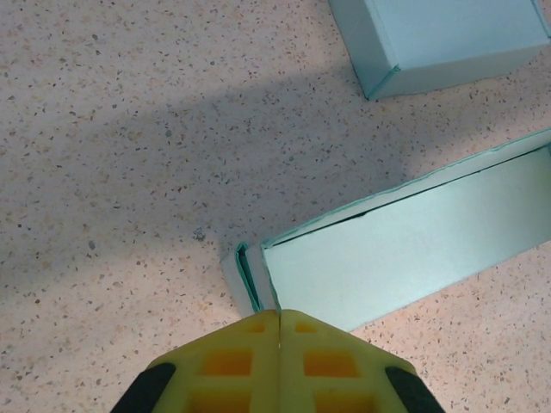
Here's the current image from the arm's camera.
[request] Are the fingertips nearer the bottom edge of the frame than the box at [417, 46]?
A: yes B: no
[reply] A
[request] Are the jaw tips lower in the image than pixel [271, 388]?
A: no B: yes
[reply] A
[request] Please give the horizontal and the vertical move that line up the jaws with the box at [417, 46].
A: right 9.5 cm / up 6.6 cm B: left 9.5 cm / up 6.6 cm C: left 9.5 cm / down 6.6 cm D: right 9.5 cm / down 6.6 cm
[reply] A
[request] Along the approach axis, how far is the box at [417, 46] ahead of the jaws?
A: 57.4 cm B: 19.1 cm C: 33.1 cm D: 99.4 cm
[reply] B
